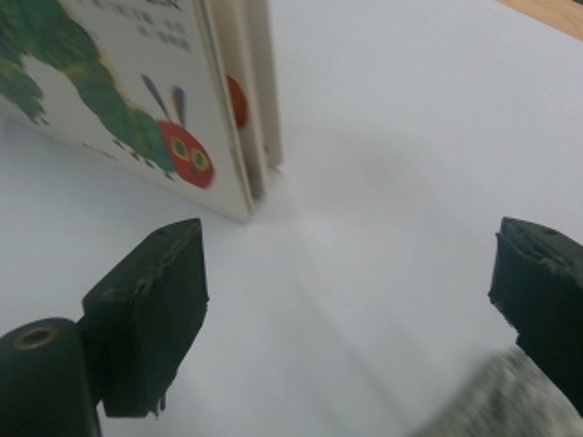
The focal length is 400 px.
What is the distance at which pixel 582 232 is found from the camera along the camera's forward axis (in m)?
0.194

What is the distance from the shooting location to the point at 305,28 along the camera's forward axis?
30.0 centimetres

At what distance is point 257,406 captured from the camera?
158 mm

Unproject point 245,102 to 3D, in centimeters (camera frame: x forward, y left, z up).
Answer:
(16.2, 1.9, 4.7)

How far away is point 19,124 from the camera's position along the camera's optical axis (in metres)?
0.253

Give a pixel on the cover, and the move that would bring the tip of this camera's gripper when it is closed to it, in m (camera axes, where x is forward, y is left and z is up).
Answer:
[93,86], offset (0.070, 0.104, 0.065)

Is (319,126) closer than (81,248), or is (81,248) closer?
(81,248)

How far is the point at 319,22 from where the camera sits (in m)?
0.303

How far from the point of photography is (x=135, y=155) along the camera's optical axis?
20.9cm

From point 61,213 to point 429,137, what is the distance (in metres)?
0.210

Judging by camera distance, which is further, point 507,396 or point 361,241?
point 361,241

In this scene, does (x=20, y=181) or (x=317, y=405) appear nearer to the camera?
(x=317, y=405)

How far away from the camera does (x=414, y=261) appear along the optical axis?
0.190 meters

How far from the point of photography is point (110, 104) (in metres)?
0.185

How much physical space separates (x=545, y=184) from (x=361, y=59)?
0.146 metres

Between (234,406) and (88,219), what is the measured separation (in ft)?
0.403

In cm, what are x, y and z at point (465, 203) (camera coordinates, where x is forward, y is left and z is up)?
(20.7, -9.3, 0.8)

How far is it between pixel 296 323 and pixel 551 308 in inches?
4.64
